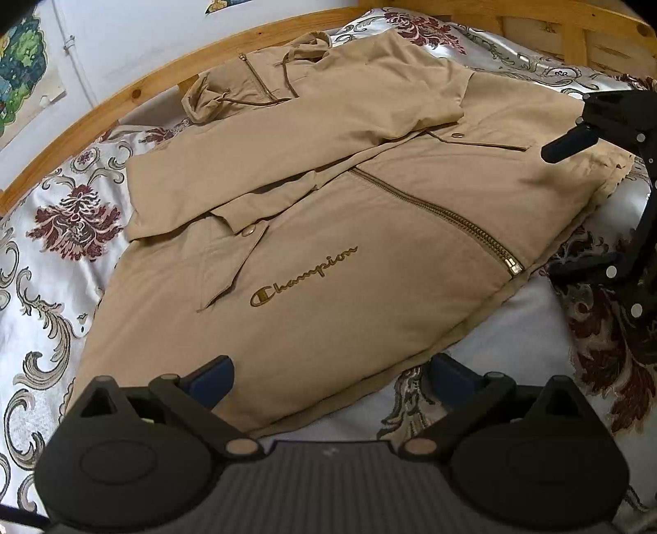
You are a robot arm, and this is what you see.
I want to know how far pixel (263, 288) is from the camera. (Unit: cm)
~19.9 cm
is pixel (111, 311) behind the hood at (246, 86) depth-wise
Answer yes or no.
no
Of the two, pixel (359, 51) and pixel (579, 237), which is closest to the camera?
pixel (579, 237)
